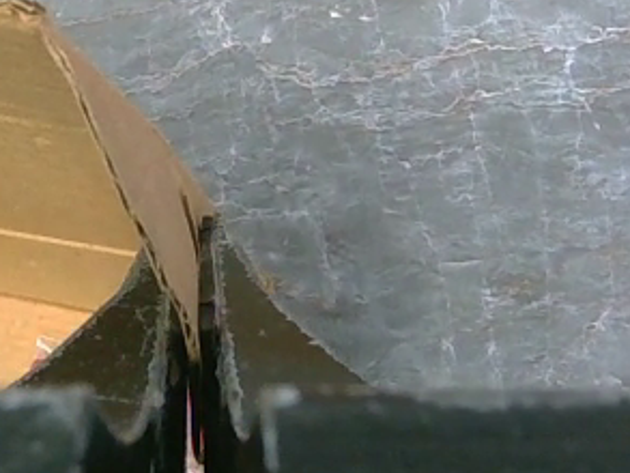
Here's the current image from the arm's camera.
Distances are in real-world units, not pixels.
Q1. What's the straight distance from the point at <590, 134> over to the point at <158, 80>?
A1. 143 mm

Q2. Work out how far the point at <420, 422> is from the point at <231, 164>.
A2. 247 mm

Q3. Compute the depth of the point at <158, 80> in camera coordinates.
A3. 290 mm

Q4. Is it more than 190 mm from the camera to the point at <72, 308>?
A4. Yes

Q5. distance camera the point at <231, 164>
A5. 278 mm

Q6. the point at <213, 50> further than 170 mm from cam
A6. Yes

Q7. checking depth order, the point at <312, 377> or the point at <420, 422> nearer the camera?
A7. The point at <420, 422>

